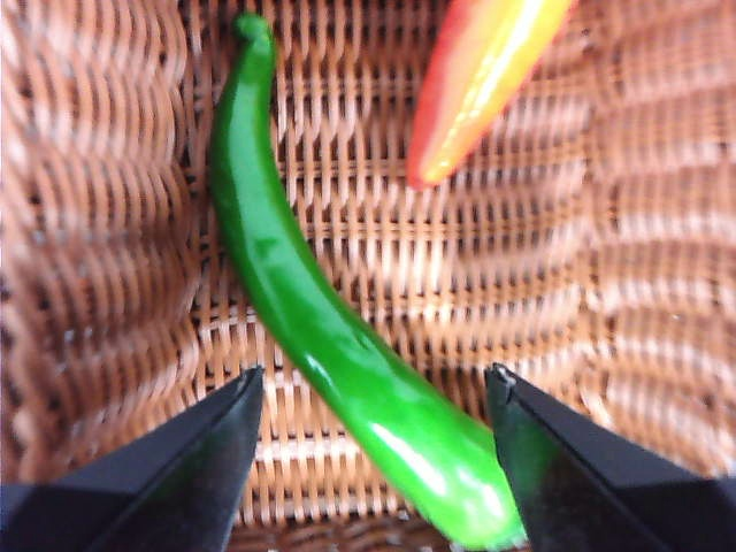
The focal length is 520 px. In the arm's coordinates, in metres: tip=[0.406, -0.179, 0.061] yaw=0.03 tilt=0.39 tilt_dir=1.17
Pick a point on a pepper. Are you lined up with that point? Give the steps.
Pepper: pixel (491, 40)
Spot straight below the gripper: (369, 374)
Offset right in the image ≈ 0.036 m
Offset up in the image ≈ 0.094 m
Image right, in the arm's axes = (cos(yaw), sin(yaw)) = (cos(0.03), sin(0.03)) = (1.000, 0.030)
Image up, in the arm's axes = (-sin(yaw), cos(yaw)) = (-0.030, 1.000)
Move = offset right × image right + offset up × image up = 0.036 × (1.000, 0.030) + 0.094 × (-0.030, 1.000) = (0.033, 0.095) m
Goal = tip + move = (0.406, -0.179) + (0.033, 0.095) = (0.439, -0.084) m
Distance to move = √(0.033² + 0.095²) = 0.101 m
Lined up (within 0.02 m)? 0.101 ≥ 0.02, so no
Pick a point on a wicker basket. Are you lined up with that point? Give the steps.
Wicker basket: pixel (570, 259)
Spot straight below the gripper: (369, 374)
Offset right in the image ≈ 0.077 m
Offset up in the image ≈ 0.033 m
Image right, in the arm's axes = (cos(yaw), sin(yaw)) = (cos(0.03), sin(0.03)) = (1.000, 0.030)
Image up, in the arm's axes = (-sin(yaw), cos(yaw)) = (-0.030, 1.000)
Move = offset right × image right + offset up × image up = 0.077 × (1.000, 0.030) + 0.033 × (-0.030, 1.000) = (0.076, 0.035) m
Goal = tip + move = (0.406, -0.179) + (0.076, 0.035) = (0.482, -0.144) m
Distance to move = √(0.076² + 0.035²) = 0.084 m
Lined up (within 0.02 m)? 0.084 ≥ 0.02, so no
